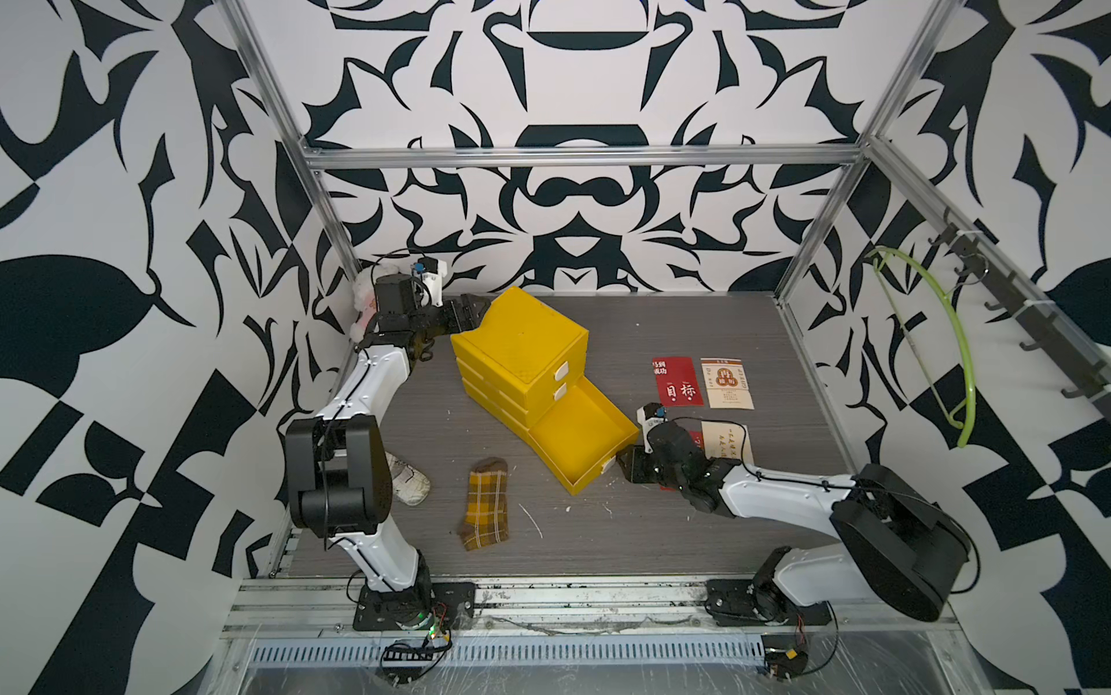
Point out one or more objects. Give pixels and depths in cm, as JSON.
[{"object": "aluminium frame", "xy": [867, 153], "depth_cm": 91.1}, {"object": "yellow plaid sock", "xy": [486, 522], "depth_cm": 83.3}, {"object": "black hook rail", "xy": [1046, 337], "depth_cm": 55.5}, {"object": "green plastic hoop", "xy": [973, 391], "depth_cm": 67.4}]
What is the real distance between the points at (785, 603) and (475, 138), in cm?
100.4
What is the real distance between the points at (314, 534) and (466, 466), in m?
0.44
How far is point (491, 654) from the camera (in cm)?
71.5
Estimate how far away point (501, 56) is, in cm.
80.8
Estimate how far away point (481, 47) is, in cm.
79.4
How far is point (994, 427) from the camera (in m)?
0.67
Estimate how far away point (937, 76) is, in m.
0.79
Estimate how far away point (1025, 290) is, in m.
0.61
